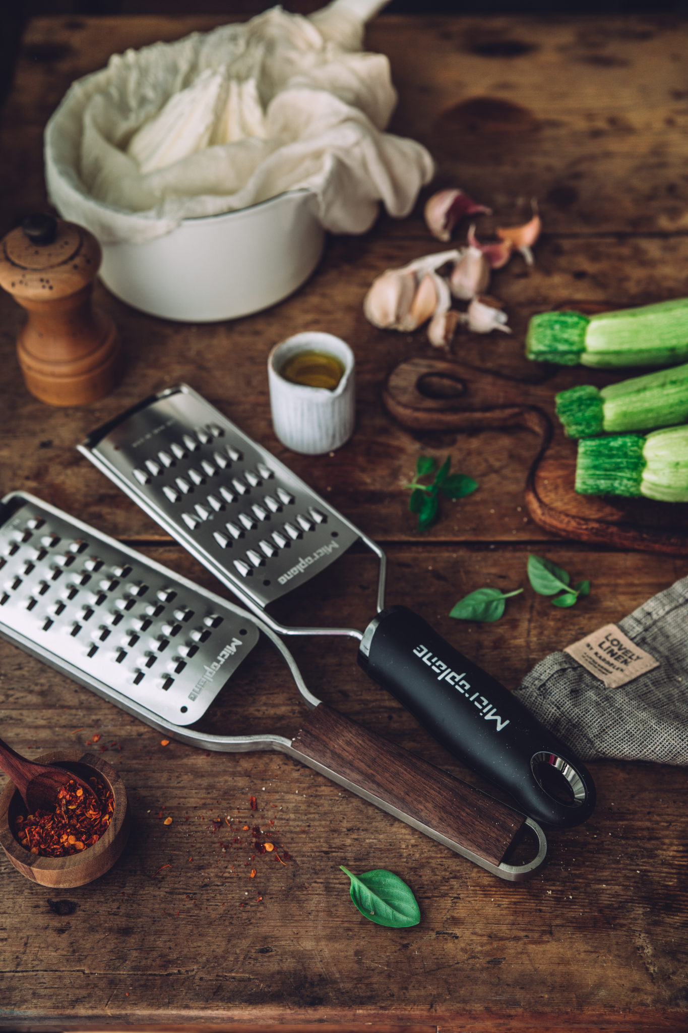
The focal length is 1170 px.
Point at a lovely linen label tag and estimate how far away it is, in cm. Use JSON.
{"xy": [612, 656], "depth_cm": 53.5}
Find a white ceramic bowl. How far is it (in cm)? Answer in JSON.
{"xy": [220, 261], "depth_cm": 63.5}
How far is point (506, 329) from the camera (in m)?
0.667
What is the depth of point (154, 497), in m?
0.565
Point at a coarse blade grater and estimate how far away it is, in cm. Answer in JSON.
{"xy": [289, 554], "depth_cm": 54.7}
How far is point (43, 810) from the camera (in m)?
0.471
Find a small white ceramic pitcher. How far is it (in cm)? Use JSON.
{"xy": [312, 404], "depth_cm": 58.4}
